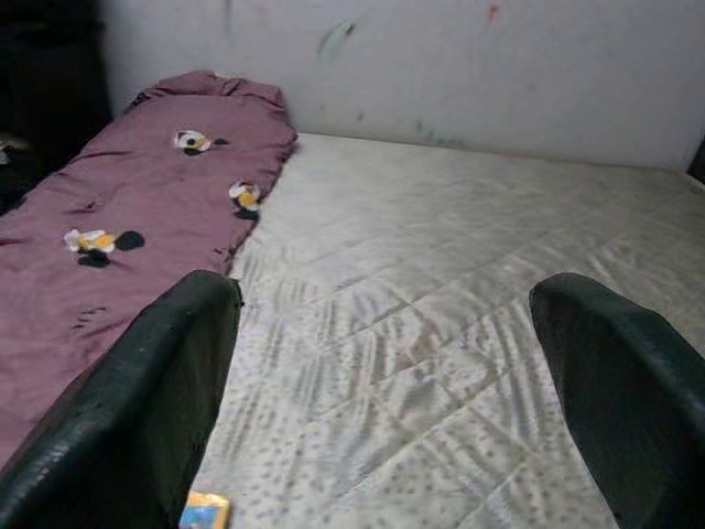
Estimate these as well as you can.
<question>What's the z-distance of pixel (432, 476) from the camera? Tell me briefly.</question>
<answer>The depth at pixel (432, 476) is 50.7 cm.</answer>
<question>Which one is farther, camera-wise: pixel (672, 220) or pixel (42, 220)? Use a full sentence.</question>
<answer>Between pixel (672, 220) and pixel (42, 220), the one lying at greater depth is pixel (672, 220).</answer>
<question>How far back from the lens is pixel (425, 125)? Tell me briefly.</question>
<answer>The distance between the lens and pixel (425, 125) is 138.7 cm.</answer>
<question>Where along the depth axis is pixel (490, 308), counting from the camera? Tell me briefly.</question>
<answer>The range from the camera to pixel (490, 308) is 76.6 cm.</answer>
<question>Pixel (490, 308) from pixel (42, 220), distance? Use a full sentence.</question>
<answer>A straight line from pixel (490, 308) to pixel (42, 220) would be 83.0 cm long.</answer>
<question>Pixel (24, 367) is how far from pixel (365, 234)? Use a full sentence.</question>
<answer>The vector from pixel (365, 234) to pixel (24, 367) has a length of 59.8 cm.</answer>
